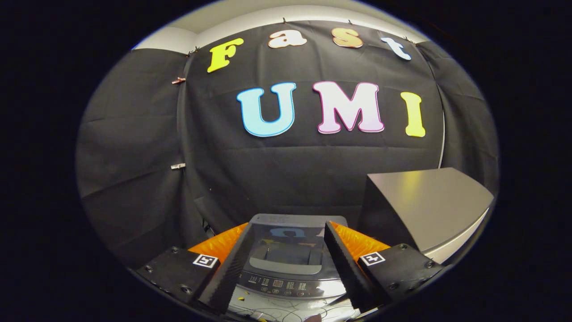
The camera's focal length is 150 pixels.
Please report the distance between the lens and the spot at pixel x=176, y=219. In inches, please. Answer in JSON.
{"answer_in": 29.6}

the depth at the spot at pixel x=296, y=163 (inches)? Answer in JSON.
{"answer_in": 29.1}

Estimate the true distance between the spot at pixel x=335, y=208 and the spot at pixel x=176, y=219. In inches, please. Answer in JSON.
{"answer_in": 42.8}

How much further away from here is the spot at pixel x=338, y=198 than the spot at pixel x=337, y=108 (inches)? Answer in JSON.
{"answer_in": 4.4}

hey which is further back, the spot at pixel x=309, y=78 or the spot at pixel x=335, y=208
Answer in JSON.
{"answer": "spot at pixel x=335, y=208"}

